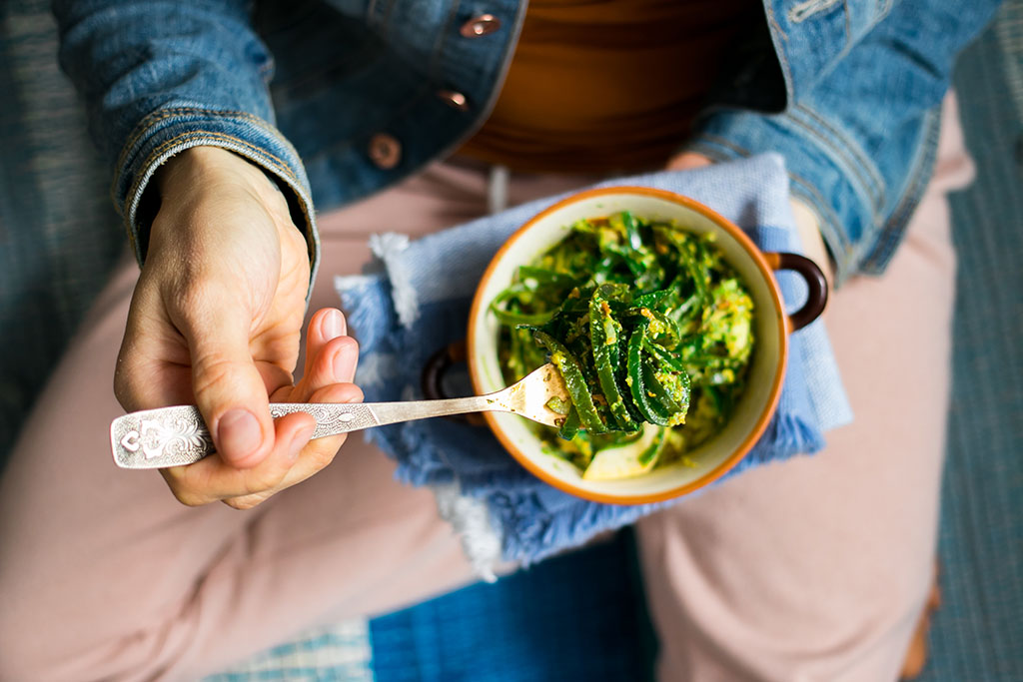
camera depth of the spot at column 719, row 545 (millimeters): 550
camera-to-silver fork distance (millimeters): 364
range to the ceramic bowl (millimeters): 425
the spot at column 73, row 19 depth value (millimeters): 468
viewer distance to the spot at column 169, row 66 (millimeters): 447
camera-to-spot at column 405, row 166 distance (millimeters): 552
